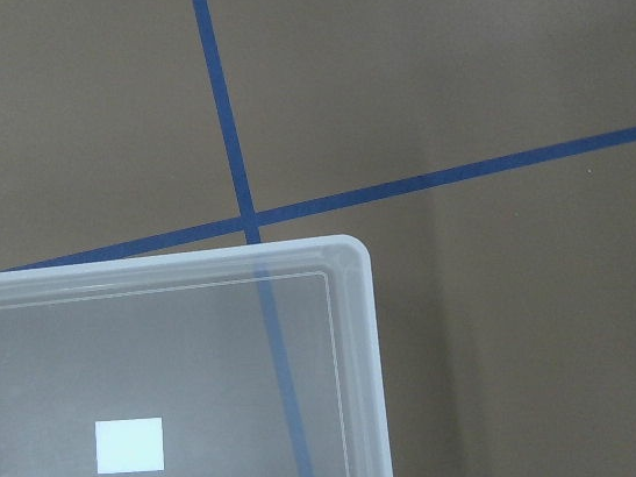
Would the small white label go between two walls 2.3 cm apart?
[A] No [B] Yes
[A] No
What's the depth to the small white label?
[A] 90 cm [B] 142 cm [C] 57 cm [D] 37 cm
[D] 37 cm
